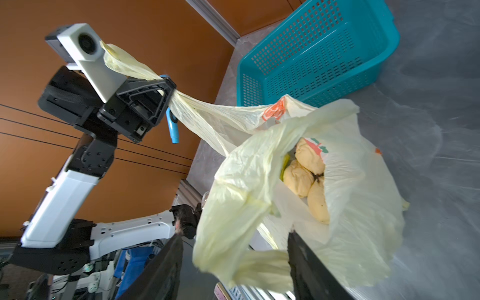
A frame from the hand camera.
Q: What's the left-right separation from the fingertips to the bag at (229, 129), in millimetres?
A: 11 millimetres to the left
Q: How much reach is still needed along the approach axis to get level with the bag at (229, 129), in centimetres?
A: 17.4 centimetres
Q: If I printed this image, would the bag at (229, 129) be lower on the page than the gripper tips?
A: no
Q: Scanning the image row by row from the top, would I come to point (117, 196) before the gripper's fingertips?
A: yes
